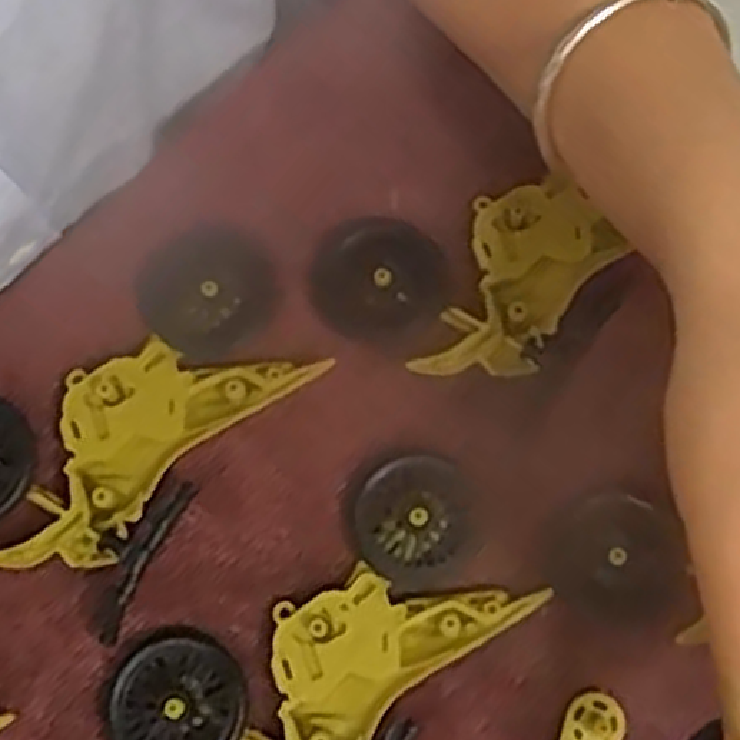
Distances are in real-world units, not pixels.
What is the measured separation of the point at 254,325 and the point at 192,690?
10.5 cm

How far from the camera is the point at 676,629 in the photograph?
311 mm

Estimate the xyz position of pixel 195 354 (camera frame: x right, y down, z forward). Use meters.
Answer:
(-0.051, -0.005, 0.328)

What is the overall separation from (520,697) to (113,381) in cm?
14.7

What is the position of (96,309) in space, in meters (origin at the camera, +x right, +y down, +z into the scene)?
(-0.081, -0.018, 0.332)

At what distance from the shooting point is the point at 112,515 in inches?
12.48

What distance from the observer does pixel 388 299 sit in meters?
0.33

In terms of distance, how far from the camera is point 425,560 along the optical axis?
318 mm

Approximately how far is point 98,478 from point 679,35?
0.20 metres

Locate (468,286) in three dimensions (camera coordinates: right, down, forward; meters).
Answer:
(0.029, -0.025, 0.331)

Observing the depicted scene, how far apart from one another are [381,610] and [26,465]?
110 mm

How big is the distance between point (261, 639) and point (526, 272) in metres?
0.13

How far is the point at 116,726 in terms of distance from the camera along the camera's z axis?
315mm

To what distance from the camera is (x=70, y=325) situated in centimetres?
33.2

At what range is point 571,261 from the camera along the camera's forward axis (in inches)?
13.08

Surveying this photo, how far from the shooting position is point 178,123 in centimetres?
35.3

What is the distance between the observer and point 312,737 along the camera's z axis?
30.7 cm

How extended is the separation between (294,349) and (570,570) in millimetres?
102
